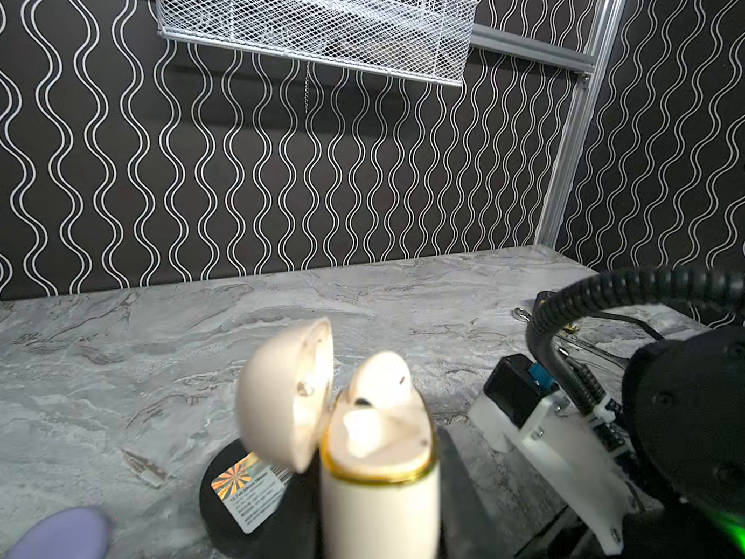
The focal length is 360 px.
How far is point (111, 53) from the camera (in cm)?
45.1
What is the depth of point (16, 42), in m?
0.408
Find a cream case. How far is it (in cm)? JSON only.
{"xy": [373, 434], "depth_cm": 6.6}
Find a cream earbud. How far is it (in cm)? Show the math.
Location: (388, 375)
Edge pixels: (351, 380), (411, 380)
Span in the image = 411 - 351 = 60 px
Physical span ≈ 1.3 cm
Distance from the camera = focal length * physical span / span in the image = 360 * 1.3 / 60 = 7.8 cm
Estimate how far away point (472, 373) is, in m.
0.443
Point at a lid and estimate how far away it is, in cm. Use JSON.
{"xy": [283, 391], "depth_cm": 6.4}
